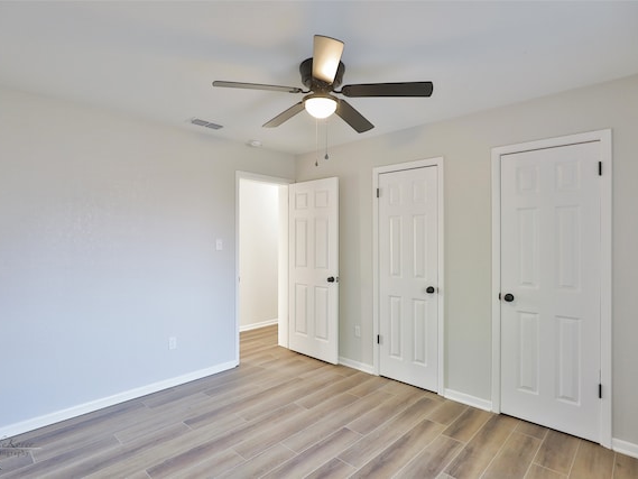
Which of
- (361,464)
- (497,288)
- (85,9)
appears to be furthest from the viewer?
(497,288)

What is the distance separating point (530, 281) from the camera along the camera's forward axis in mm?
2798

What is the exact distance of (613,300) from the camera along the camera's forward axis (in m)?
2.46

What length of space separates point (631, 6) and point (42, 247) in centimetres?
390

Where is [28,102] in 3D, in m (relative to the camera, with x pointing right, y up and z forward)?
(-2.19, 1.03, 2.55)

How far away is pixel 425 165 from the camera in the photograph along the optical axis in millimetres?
3341

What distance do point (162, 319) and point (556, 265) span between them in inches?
134

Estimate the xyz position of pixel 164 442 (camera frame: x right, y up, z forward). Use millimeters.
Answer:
(-1095, -1433, 2427)

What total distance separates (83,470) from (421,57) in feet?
10.8

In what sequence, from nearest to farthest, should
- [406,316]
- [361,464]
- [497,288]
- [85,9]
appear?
[85,9] → [361,464] → [497,288] → [406,316]

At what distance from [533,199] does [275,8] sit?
7.60ft

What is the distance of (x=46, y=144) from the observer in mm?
2637

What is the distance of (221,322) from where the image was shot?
12.4 ft

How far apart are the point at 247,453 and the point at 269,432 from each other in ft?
0.92

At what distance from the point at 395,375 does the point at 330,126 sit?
257cm

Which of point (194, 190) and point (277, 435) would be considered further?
point (194, 190)

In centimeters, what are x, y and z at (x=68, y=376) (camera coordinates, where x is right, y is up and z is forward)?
(-201, -110, 273)

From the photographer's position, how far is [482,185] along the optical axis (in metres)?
3.02

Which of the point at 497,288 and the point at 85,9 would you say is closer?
the point at 85,9

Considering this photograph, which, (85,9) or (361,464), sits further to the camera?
(361,464)

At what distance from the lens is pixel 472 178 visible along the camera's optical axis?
3.08 metres

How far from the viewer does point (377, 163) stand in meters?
3.71

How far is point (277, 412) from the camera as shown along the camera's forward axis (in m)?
2.87
